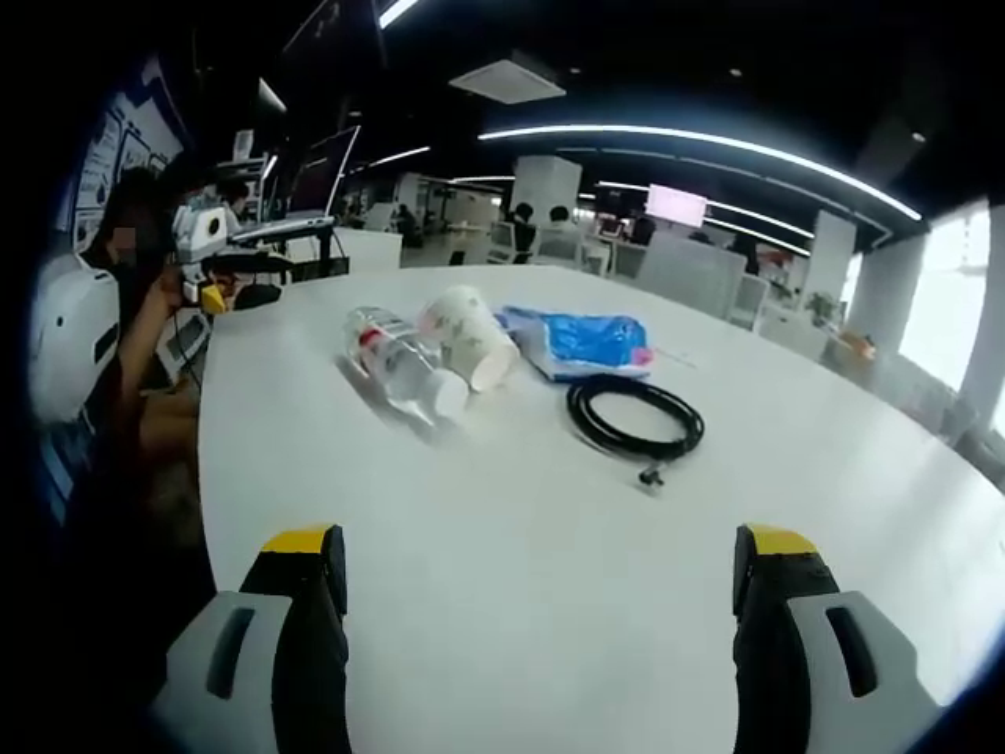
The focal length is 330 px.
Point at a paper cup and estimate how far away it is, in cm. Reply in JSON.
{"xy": [471, 336], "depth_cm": 27.7}
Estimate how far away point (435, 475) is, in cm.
21.4
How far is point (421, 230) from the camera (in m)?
4.92
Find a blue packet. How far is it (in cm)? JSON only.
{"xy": [584, 341], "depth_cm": 36.2}
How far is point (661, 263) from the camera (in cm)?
135.1
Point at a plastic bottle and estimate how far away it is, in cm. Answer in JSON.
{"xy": [394, 365], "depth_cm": 25.0}
